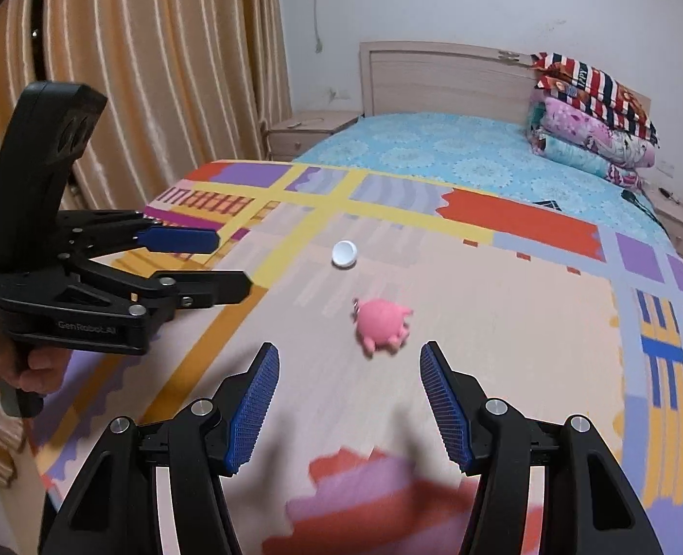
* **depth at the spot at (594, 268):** 20 centimeters
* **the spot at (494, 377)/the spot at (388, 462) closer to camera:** the spot at (388, 462)
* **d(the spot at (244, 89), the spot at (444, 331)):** 184 centimeters
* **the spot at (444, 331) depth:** 19 centimeters
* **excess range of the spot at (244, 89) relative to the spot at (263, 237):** 117 centimeters
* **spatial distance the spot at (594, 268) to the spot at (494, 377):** 16 centimeters
